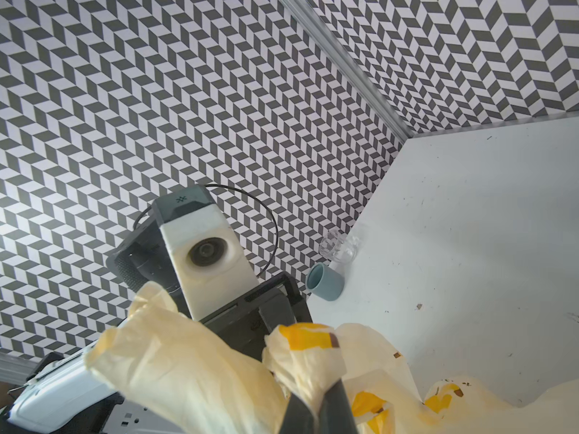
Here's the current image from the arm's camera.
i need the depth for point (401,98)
631 millimeters
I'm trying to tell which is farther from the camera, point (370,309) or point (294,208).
point (294,208)
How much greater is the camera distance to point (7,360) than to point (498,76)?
151 millimeters
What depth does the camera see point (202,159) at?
625 millimeters
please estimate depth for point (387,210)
618 millimeters
